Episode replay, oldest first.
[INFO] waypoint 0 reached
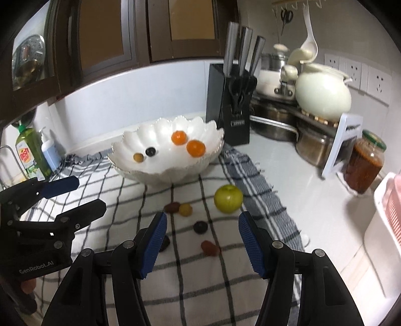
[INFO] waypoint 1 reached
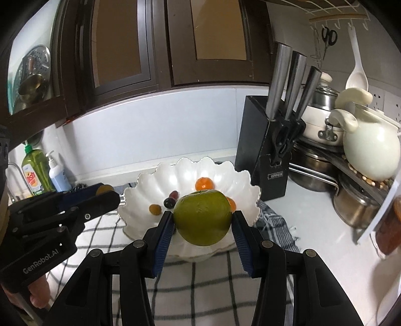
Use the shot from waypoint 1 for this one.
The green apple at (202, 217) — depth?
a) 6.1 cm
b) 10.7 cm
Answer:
b
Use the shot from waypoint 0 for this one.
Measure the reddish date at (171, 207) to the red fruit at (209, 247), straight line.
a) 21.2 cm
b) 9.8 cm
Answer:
b
